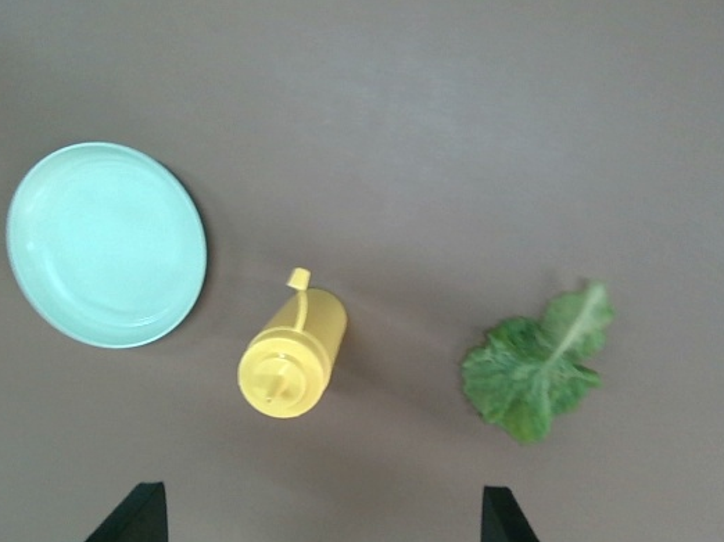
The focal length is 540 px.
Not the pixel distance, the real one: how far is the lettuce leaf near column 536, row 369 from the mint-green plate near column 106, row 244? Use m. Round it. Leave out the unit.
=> 0.44
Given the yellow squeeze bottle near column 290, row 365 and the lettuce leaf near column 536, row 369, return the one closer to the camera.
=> yellow squeeze bottle
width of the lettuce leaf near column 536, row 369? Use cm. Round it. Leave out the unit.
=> 11
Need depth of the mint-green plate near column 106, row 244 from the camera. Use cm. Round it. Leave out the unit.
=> 53
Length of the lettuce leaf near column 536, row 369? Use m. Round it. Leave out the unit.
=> 0.16
